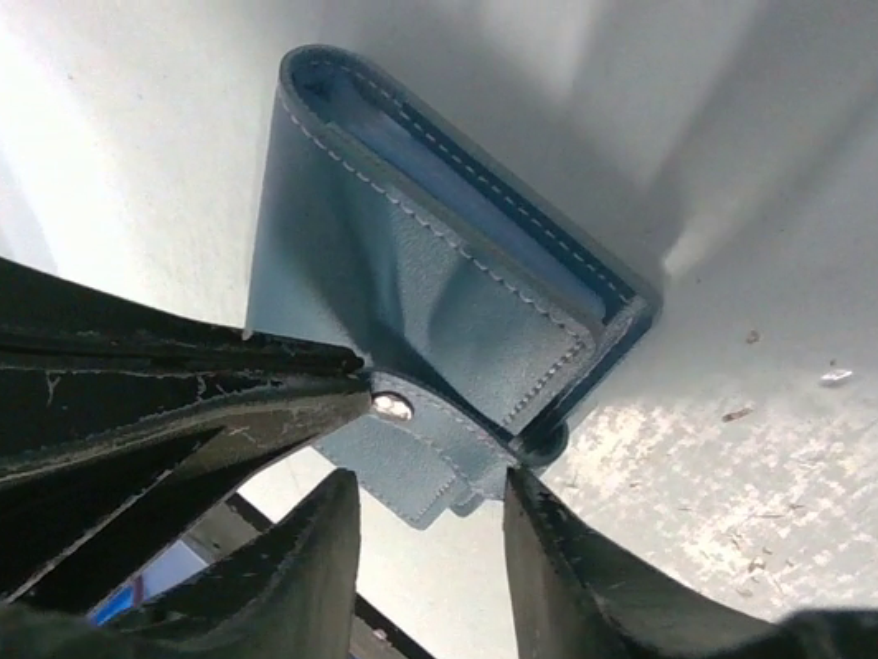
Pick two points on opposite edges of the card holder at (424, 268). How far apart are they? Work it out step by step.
Actual span ≈ 7.8 cm
Edge pixels: (264, 190), (567, 436)
Span in the image = √((567 - 264)² + (436 - 190)²) = 390 px
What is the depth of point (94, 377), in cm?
10.5
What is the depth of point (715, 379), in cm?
12.2
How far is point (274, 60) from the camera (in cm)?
14.0
